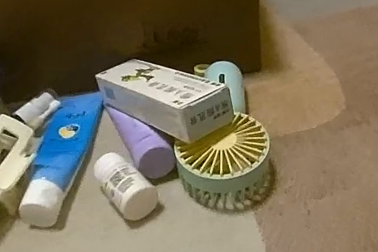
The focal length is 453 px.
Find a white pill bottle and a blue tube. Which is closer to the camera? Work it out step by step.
White pill bottle: at (126, 186), depth ≈ 29.3 cm
Blue tube: at (60, 156), depth ≈ 33.5 cm
Compare the depths: 29.3 < 33.5
Answer: white pill bottle
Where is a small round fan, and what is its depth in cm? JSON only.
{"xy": [225, 162], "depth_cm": 28.5}
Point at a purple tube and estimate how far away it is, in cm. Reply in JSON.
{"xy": [144, 144], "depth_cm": 31.0}
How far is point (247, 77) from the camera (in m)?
0.38
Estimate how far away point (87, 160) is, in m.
0.35
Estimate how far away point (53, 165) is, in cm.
32.4
